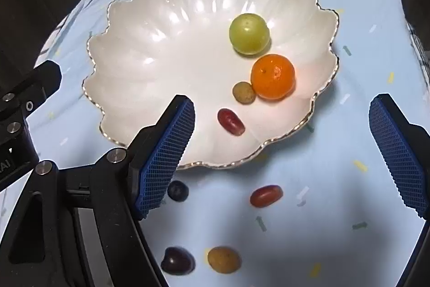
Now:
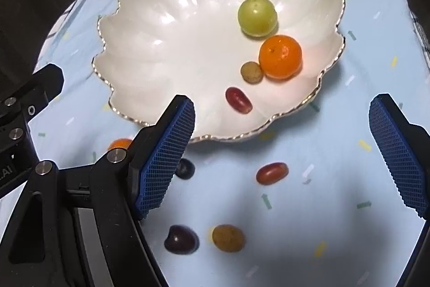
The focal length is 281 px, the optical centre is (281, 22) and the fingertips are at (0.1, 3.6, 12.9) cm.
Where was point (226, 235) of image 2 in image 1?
[221, 257]
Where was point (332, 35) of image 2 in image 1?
[326, 53]
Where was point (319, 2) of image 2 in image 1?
[312, 18]
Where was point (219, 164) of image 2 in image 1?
[212, 186]
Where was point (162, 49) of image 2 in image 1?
[153, 67]
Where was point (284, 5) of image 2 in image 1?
[277, 21]
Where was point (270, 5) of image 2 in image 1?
[262, 22]
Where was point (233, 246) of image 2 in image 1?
[228, 268]
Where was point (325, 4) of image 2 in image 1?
[319, 20]
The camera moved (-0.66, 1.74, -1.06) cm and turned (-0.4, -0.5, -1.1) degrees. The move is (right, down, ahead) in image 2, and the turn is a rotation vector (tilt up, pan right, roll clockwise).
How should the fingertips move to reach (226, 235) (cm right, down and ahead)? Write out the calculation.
Same point in image 1: (221, 257)
Lens distortion: too large to triangulate
Depth ≈ 18.0 cm
Right of the camera ≈ -4.6 cm
Down from the camera ≈ 17.6 cm
From the fingertips = (right, down, depth) - fingertips = (-4.6, 17.6, 18.0) - (0.1, 3.6, 12.9) = (-4.7, 14.0, 5.1) cm
Between the fingers? no
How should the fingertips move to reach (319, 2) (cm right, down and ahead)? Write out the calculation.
Same point in image 1: (312, 18)
Lens distortion: small
With the camera's turn undone = (312, 18) rotated by (0.4, 0.5, 1.1) degrees = (315, 17)
Shift in y = 17 - 2 = 15 px
Pixels from centre = 17 - 22 = -5 px
Depth = (focal length · move down - pixels from centre · move ahead) / shift = (281 · 1.74 - (-5) · (-1.06)) / 15 = (488.94 - 5.3) / 15 = 483.64 / 15 = 32.2 cm
Right of the camera = (x - centre x) · depth / focal length = (319 - 281) · 32.2 / 281 = 4.4 cm
Down from the camera = (y - centre y) · depth / focal length = (2 - 22) · 32.2 / 281 = -2.3 cm
From the fingertips = (right, down, depth) - fingertips = (4.4, -2.3, 32.2) - (0.1, 3.6, 12.9) = (4.3, -5.9, 19.3) cm
Between the fingers? no
